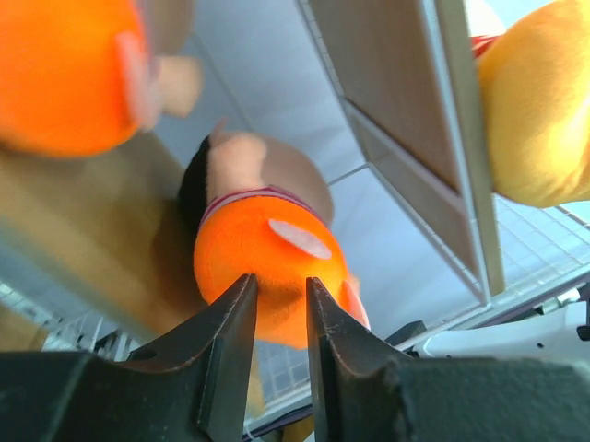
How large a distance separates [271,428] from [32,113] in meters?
0.656

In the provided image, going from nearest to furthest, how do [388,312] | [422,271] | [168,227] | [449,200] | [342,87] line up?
[449,200], [168,227], [342,87], [422,271], [388,312]

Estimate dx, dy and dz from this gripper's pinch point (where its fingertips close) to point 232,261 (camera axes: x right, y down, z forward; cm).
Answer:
(-2.2, -0.8, 1.1)

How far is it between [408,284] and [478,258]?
1.295 feet

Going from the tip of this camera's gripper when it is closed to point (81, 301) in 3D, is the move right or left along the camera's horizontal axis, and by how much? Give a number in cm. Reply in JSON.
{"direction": "left", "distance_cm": 8.0}

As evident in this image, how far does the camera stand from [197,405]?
0.060 metres

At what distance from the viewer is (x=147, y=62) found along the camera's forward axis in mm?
124

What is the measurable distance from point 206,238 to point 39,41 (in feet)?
0.303

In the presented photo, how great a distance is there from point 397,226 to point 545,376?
0.475 m

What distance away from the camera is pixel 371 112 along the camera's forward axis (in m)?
0.254

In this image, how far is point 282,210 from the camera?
0.173 metres

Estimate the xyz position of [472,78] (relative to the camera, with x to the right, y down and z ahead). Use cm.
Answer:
(6.1, -5.2, 12.6)

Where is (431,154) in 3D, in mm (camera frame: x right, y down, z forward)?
(65, -35, 177)

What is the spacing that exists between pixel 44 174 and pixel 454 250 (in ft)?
0.737

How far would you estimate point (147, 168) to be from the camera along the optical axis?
0.247 metres

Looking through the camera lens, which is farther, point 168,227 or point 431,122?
point 168,227

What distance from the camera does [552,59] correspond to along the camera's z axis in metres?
0.117

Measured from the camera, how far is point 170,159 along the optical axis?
0.299 m

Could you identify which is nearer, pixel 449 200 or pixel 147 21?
pixel 147 21

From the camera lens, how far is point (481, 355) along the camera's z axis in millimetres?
376

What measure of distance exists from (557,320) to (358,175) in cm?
25.2

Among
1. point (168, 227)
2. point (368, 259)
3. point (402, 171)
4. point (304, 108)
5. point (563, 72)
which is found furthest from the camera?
point (368, 259)

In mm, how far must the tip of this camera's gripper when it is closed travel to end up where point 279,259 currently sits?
12

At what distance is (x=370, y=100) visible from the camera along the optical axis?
243mm

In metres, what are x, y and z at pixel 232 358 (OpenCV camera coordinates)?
(-0.018, 0.035, 0.092)

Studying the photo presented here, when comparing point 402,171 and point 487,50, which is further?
point 402,171

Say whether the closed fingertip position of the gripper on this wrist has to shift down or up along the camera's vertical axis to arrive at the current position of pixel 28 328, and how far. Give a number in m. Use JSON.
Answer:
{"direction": "down", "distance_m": 0.083}
